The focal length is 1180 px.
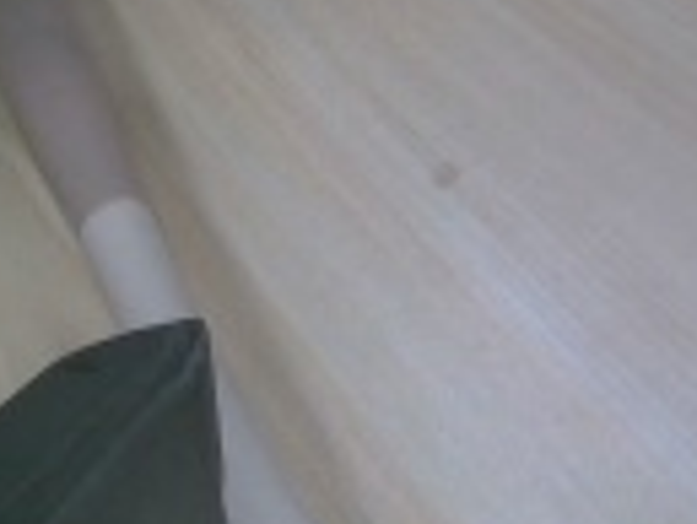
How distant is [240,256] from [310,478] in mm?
56

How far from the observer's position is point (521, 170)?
0.769 feet

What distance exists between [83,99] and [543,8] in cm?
11.0

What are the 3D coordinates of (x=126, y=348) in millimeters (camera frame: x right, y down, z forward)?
(-16, 7, 96)

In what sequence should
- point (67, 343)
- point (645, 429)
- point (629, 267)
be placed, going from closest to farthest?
1. point (645, 429)
2. point (629, 267)
3. point (67, 343)

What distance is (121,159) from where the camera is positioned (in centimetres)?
27.7

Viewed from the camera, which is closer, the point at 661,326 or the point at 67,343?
the point at 661,326

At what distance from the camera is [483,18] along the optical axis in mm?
265

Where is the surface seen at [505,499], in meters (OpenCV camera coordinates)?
(0.026, 0.040, 0.193)

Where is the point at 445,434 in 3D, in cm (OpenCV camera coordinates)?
(1.7, 3.0, 20.5)

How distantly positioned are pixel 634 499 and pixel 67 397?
0.120 metres

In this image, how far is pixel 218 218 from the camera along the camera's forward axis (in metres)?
0.257

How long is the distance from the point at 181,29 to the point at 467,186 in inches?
3.84

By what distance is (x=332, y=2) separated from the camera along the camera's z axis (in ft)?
0.940

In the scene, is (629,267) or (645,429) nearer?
(645,429)

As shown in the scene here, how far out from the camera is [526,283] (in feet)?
0.715

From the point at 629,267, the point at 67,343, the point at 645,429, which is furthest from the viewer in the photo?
the point at 67,343

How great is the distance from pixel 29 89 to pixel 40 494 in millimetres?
242

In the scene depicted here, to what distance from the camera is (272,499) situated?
0.689 feet

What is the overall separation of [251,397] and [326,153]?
58mm

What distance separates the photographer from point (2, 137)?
29.7 centimetres

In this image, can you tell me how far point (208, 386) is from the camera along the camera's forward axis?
3.78 inches
